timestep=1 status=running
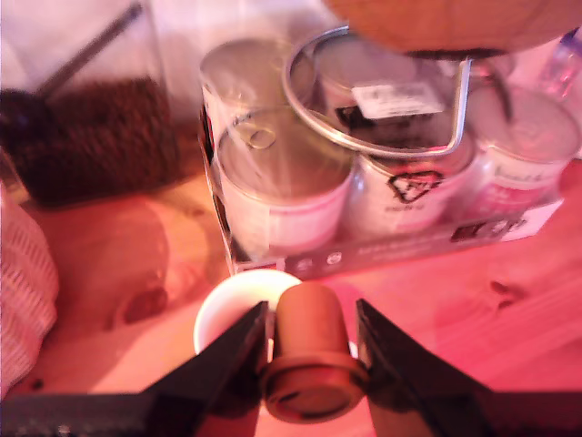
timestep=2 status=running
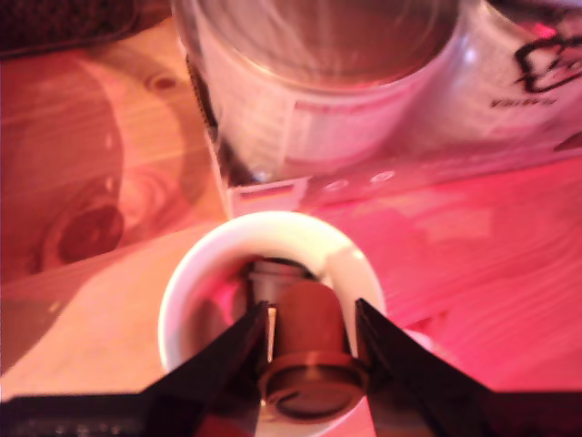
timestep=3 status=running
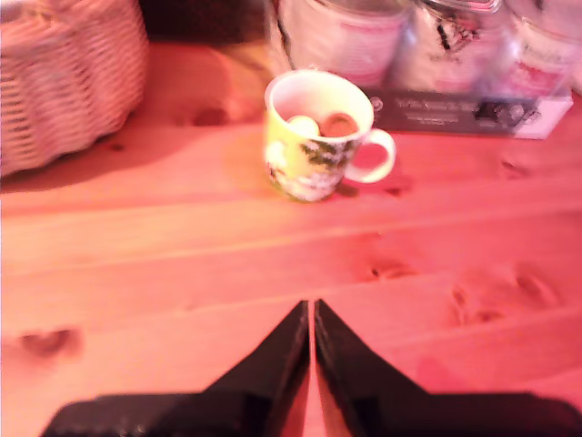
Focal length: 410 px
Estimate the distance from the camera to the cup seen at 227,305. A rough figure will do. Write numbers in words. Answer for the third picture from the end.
eleven inches

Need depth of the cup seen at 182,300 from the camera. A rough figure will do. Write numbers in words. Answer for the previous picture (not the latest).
six inches

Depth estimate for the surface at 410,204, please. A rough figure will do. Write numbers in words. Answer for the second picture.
ten inches

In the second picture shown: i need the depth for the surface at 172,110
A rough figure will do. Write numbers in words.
ten inches

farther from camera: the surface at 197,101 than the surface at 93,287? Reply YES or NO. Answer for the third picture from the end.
YES

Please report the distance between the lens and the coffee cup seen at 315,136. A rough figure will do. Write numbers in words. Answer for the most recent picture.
eleven inches

